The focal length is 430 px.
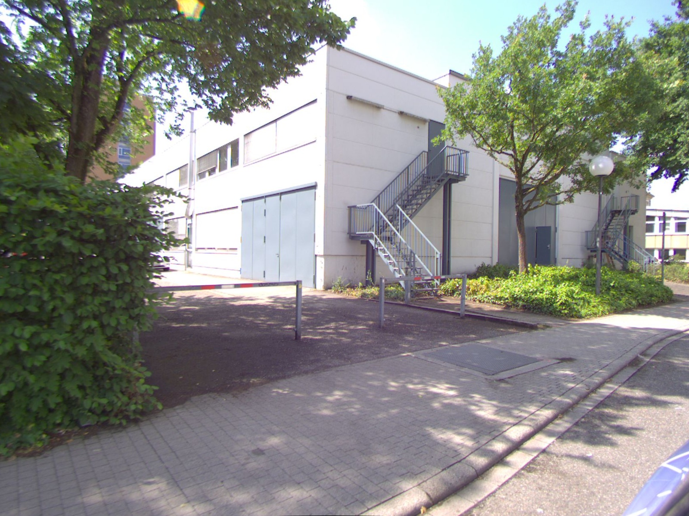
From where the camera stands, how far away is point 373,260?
14263 mm

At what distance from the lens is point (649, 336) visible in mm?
7841

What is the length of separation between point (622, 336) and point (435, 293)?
535cm

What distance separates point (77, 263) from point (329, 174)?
10985 mm

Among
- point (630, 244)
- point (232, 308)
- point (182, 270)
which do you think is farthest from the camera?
point (630, 244)

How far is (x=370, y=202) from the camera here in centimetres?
1336

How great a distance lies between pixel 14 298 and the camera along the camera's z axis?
3.06m

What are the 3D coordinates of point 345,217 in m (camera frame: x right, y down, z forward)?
(0.03, -1.32, 14.39)

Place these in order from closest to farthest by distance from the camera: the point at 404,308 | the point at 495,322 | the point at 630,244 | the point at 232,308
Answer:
the point at 495,322, the point at 232,308, the point at 404,308, the point at 630,244

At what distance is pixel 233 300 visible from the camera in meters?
11.1

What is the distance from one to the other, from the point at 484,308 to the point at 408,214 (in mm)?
4160

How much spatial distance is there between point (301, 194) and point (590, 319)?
30.7ft

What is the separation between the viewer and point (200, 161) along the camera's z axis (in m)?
23.7

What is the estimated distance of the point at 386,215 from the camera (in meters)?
15.5

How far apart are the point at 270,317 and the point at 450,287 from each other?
621 cm

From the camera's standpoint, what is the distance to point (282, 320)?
26.4 ft

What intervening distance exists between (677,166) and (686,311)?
15256 millimetres

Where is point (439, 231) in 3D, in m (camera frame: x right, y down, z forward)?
(3.81, -1.04, 17.37)

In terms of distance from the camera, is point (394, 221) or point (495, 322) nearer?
point (495, 322)

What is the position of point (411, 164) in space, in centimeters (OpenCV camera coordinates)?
(257, -343, 1632)

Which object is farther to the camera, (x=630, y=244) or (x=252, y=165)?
(x=630, y=244)

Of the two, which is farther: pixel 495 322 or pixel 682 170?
pixel 682 170

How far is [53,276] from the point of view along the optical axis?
10.4ft
